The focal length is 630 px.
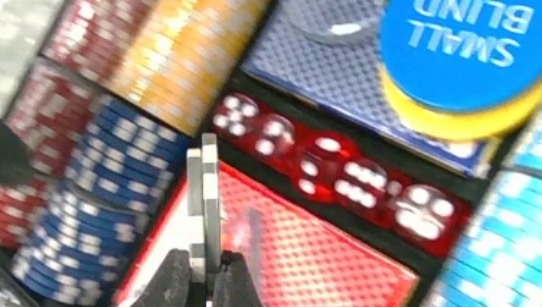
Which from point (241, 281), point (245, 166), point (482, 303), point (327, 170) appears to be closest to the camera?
point (241, 281)

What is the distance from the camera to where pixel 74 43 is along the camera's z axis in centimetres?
24.7

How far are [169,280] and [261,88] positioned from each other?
0.121m

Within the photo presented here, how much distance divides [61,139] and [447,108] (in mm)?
148

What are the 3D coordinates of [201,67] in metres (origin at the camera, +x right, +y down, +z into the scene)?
(-0.026, -0.031, 0.227)

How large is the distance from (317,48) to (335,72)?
1.1 cm

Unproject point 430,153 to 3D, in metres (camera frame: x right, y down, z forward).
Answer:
(0.047, 0.000, 0.189)

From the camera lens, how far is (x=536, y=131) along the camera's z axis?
0.165 m

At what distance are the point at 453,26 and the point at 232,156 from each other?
0.086 metres

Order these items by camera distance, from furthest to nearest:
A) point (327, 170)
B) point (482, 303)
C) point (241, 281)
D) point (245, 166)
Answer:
point (245, 166) > point (327, 170) > point (482, 303) > point (241, 281)

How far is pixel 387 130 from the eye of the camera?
197 mm

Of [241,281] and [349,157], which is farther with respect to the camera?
[349,157]

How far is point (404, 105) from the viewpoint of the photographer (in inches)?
7.53

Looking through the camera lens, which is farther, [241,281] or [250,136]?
[250,136]

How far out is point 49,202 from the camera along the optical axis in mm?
232

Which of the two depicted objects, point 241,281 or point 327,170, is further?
point 327,170

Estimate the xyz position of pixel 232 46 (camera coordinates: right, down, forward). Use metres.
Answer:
(-0.014, -0.039, 0.231)

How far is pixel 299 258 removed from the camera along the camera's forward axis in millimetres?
198

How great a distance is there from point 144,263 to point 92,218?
0.081 feet

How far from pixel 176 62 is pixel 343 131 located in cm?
6.4

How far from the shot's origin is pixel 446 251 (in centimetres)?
18.2

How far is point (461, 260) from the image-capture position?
0.537 ft

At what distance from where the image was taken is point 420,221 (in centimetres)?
18.8
